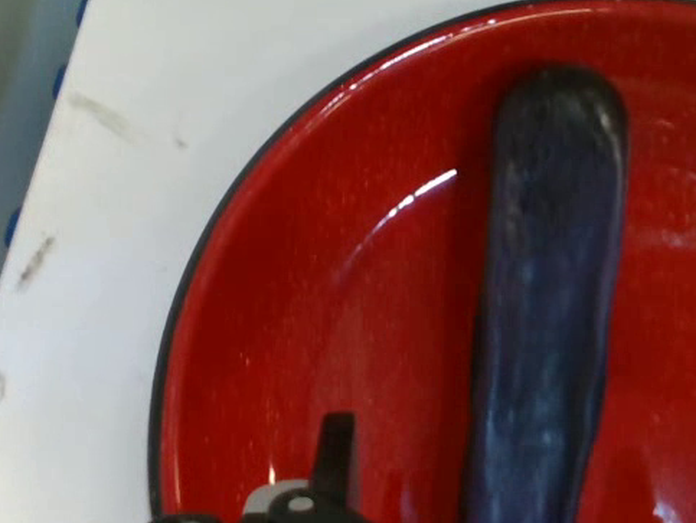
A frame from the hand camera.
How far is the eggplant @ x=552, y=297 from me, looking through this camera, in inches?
about 8.7 inches
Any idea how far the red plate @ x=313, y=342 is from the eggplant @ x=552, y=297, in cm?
about 7.3 centimetres
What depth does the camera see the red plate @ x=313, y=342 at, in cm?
about 25.7 centimetres
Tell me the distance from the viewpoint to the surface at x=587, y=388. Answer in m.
about 0.217 metres
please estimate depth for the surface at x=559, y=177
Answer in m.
about 0.230 metres
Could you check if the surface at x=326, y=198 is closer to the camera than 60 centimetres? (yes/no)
yes
